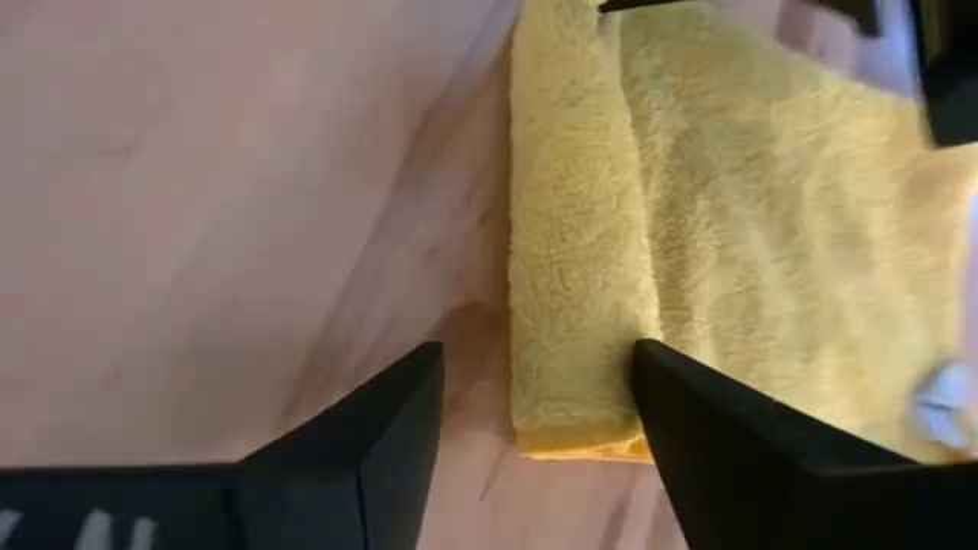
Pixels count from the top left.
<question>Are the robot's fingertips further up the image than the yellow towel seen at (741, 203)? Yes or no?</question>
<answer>No.</answer>
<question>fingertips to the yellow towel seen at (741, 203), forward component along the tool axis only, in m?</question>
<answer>0.056 meters.</answer>
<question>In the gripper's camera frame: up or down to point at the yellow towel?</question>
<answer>Up.</answer>
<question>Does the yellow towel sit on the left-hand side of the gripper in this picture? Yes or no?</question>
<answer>No.</answer>
